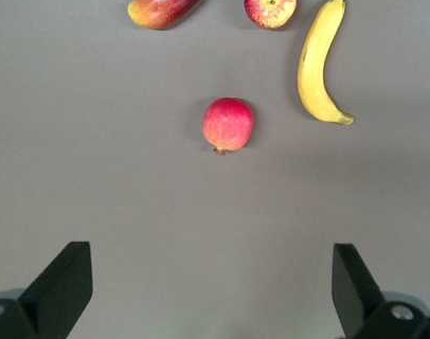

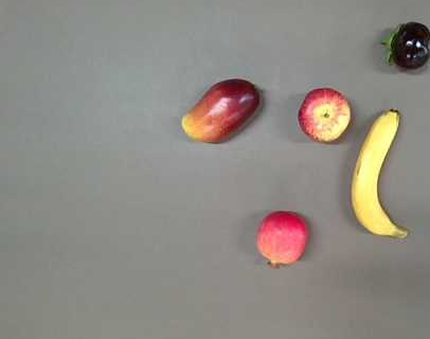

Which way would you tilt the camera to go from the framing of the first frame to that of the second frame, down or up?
Up
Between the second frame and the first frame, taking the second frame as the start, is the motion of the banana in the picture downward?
No
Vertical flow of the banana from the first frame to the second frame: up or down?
Down
